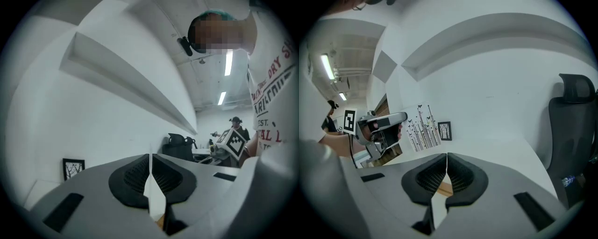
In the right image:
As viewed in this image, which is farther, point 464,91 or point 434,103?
point 434,103

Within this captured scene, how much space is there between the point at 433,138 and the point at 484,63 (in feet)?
1.660

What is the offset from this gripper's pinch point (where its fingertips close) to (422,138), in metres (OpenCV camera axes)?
(-0.073, 0.010, 0.097)

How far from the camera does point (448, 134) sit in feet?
1.823

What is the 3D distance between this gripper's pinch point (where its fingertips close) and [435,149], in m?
0.389

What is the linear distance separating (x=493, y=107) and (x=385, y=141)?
534 mm

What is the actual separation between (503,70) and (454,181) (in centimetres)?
54.7

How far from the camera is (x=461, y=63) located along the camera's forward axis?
408mm

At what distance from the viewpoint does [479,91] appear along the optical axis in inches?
16.12

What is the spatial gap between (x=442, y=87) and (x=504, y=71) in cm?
44.1

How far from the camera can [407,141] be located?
0.592 metres

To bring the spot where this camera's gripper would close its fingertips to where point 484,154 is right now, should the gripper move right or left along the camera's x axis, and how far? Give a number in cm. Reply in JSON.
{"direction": "right", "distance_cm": 19.4}

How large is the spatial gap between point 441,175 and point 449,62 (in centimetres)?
60.7

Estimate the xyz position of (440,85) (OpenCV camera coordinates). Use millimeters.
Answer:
(-62, -255, 521)

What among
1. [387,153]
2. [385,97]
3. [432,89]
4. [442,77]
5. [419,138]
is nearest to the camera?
[419,138]

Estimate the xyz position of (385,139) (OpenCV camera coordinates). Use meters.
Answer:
(-0.184, 0.063, 0.162)

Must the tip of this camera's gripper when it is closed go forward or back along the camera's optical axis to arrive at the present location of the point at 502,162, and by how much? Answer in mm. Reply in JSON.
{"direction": "forward", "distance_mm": 129}

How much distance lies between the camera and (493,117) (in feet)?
1.312

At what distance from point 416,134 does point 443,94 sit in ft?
1.331

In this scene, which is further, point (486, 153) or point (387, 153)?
point (387, 153)

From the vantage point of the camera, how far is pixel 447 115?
0.548 metres

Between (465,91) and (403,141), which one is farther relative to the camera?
(403,141)

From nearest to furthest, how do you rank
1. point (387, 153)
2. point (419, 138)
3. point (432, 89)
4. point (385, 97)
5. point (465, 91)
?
1. point (419, 138)
2. point (465, 91)
3. point (432, 89)
4. point (385, 97)
5. point (387, 153)

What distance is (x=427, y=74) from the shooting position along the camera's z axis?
549 mm

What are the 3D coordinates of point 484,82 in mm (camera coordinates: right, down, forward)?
(222, -219, 382)

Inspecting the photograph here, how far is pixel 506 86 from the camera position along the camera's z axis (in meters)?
0.325

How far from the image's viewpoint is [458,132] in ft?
1.752
